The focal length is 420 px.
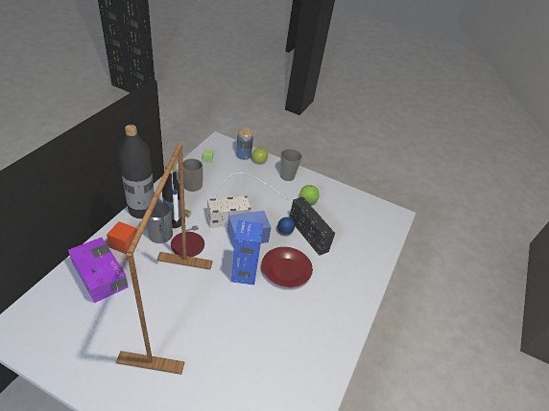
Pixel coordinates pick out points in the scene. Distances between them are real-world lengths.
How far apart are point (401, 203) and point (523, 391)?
1249mm

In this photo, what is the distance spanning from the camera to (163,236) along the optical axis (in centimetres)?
126.1

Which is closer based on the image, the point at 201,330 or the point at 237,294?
the point at 201,330

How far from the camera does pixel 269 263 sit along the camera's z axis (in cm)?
126.6

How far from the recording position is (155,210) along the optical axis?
1231 millimetres

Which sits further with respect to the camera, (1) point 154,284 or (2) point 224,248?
(2) point 224,248

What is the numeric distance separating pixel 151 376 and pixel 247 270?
0.367m

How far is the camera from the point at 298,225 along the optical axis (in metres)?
1.391

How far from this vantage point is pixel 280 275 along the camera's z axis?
1.247 meters

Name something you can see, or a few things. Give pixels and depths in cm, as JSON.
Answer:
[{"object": "box", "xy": [226, 209], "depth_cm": 132.9}, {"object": "plate", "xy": [287, 266], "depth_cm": 127.4}, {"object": "cube", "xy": [121, 237], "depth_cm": 120.5}, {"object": "jar", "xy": [244, 143], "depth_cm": 158.0}]

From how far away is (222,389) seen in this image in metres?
0.979

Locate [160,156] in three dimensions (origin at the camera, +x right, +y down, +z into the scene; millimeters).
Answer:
(-536, -228, 1993)

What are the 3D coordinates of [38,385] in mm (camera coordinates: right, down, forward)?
(-542, 415, 934)

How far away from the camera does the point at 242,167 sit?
1605 mm

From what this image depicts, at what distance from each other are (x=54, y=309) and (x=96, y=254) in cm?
17.7

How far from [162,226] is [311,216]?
45.4 centimetres

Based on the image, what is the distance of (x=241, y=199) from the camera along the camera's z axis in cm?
137.0
